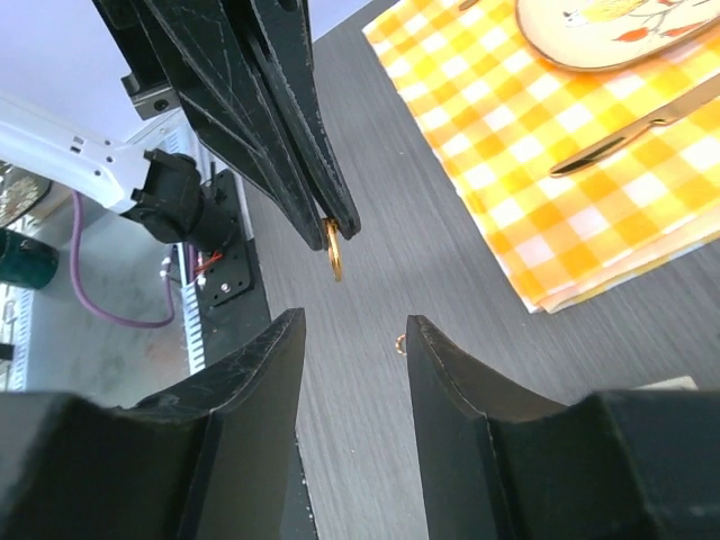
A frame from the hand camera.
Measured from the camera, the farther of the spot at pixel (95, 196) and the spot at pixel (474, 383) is the spot at pixel (95, 196).
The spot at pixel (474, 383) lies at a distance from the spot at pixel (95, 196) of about 46.8cm.
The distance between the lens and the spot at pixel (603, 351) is 35.3cm.
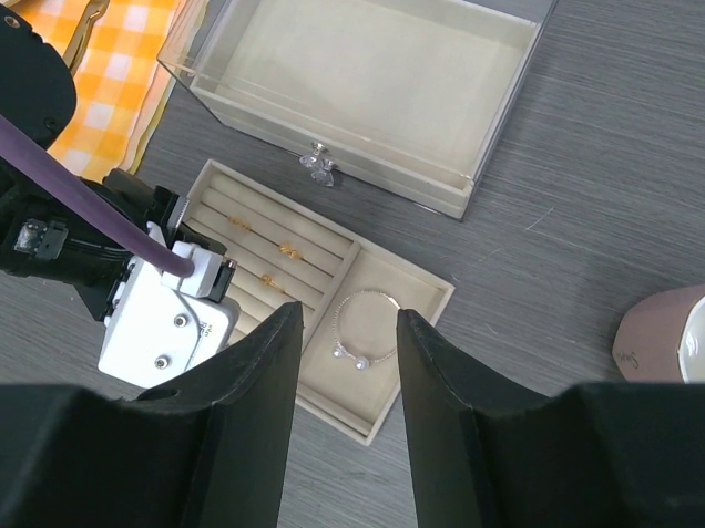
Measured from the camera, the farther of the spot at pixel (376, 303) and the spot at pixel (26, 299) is the spot at pixel (26, 299).
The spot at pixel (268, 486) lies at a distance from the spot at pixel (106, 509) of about 6.2cm.
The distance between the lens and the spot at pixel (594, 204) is 33.5cm.
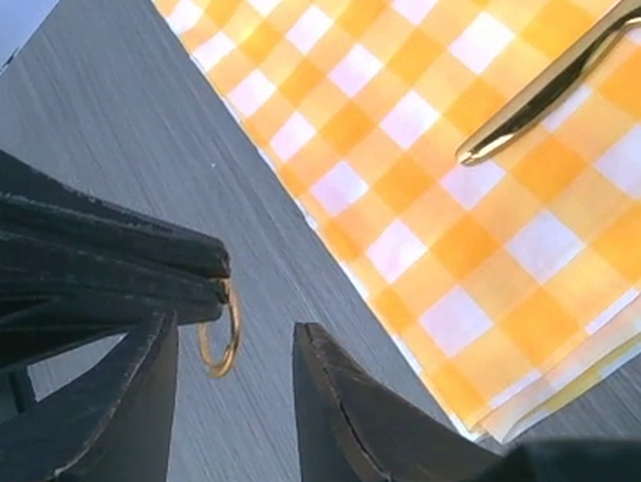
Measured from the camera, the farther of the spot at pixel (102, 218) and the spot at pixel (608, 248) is the spot at pixel (608, 248).
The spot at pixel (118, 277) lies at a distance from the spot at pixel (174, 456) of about 29.5cm.
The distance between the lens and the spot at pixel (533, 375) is 30.7cm.
